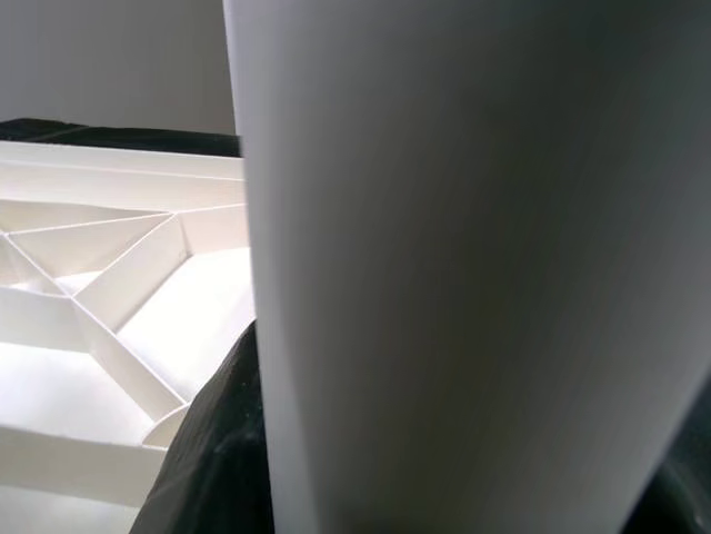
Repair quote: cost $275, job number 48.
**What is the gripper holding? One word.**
Unclear

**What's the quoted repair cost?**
$275

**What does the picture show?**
A close-up of a large, smooth, pale grey or white object, with a white ribbed or divided structure and dark material behind it.

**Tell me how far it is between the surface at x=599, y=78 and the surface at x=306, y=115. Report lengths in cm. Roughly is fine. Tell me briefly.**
Estimated: 3 centimeters.

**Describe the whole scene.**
A big, blurry, pale grey or white object fills much of the view. To its left is a white structure divided by thin walls into angular compartments, with black material around it. A plain grey surface shows at the top left.

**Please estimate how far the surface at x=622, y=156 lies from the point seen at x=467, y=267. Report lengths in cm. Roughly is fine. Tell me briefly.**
Close to 2 centimeters.

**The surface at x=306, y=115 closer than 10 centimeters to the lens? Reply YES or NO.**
YES

